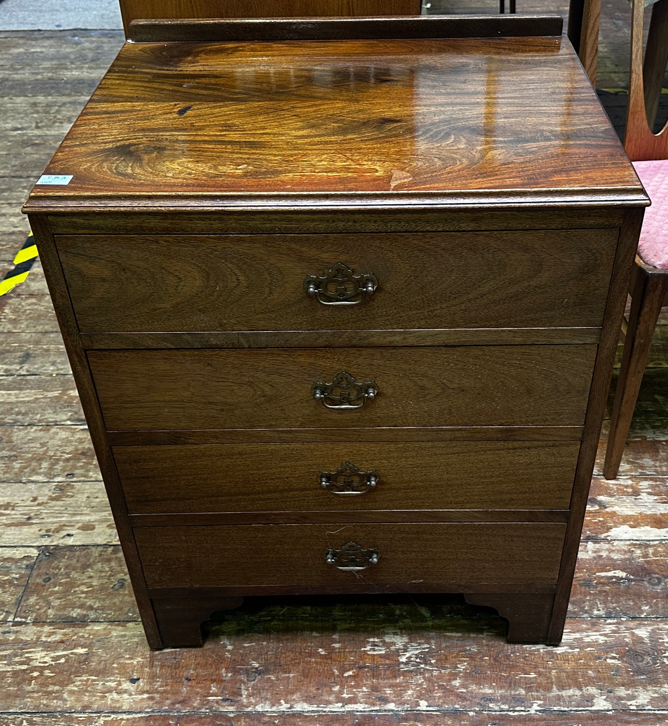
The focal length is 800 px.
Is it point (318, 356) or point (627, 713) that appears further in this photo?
point (627, 713)

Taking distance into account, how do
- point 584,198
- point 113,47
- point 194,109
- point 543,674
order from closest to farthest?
point 584,198 → point 194,109 → point 543,674 → point 113,47

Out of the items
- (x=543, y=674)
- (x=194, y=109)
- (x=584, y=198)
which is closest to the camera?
(x=584, y=198)

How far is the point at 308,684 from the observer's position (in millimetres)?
1306

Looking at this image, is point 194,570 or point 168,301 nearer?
point 168,301

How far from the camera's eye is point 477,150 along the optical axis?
3.21 feet

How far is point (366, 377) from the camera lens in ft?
3.44

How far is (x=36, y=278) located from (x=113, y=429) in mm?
1307

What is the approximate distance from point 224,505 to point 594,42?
1205 millimetres

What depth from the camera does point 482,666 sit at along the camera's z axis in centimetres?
132

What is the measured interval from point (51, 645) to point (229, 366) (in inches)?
26.6

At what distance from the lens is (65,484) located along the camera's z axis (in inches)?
65.6

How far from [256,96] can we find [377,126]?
0.64 feet

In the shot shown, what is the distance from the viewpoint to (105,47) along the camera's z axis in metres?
3.71

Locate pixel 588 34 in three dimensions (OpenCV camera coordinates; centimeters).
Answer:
(52, -67, 164)

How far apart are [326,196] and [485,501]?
1.71 ft

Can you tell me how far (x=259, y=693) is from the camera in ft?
4.25

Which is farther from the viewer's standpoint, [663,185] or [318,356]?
[663,185]

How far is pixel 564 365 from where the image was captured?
1025 mm

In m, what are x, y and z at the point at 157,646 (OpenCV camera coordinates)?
(-0.30, 0.48, 1.36)

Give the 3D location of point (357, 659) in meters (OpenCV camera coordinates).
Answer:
(0.04, 0.50, 1.34)

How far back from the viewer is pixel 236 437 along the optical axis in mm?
1106

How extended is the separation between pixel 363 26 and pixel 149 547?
87 centimetres
